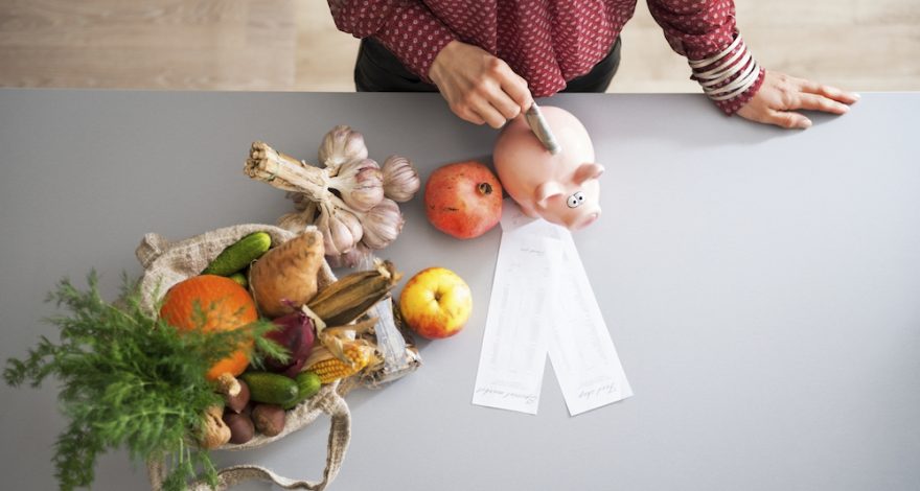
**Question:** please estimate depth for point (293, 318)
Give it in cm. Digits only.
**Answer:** 94.2

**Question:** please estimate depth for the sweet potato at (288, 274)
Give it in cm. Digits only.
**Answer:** 94.5

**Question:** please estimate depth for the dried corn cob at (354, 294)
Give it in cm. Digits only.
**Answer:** 94.3

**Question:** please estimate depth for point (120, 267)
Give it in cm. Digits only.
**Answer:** 114.0

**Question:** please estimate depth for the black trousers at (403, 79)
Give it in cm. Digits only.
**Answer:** 131.7

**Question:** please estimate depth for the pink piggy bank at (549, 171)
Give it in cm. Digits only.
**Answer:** 107.2

